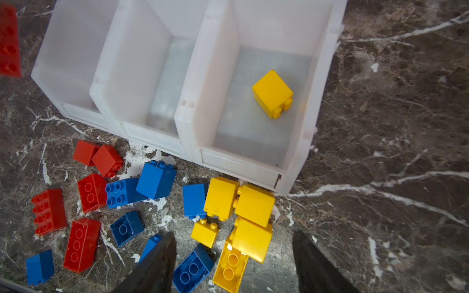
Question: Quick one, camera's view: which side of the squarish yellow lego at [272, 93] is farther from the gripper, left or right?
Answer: right

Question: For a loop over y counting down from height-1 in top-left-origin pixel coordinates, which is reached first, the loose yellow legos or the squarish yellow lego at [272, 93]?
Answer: the loose yellow legos

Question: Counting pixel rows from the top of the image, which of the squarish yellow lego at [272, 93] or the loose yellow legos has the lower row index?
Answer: the squarish yellow lego

